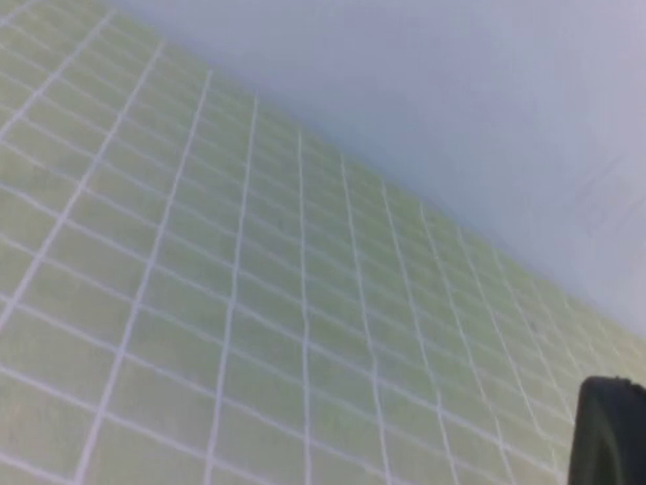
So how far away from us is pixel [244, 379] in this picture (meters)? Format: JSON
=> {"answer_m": 0.411}
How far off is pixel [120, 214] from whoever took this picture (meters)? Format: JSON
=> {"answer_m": 0.473}
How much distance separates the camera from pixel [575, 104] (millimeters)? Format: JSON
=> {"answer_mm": 807}
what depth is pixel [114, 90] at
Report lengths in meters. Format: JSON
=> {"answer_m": 0.622}
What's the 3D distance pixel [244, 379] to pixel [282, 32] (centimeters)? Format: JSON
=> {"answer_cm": 45.4}
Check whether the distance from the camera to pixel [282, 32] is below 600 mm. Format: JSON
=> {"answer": false}
